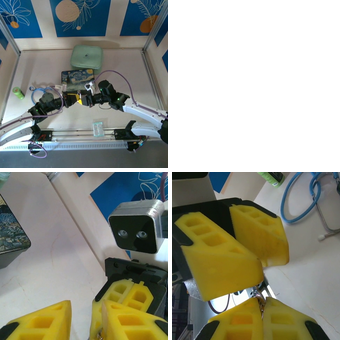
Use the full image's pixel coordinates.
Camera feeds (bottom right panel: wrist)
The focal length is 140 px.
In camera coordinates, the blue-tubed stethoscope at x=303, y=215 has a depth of 0.331 m.
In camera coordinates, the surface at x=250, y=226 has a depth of 0.100 m.
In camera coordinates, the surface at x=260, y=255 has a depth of 0.105 m.
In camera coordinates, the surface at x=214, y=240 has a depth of 0.079 m.
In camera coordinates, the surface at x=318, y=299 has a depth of 0.257 m.
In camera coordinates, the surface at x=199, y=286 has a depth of 0.073 m.
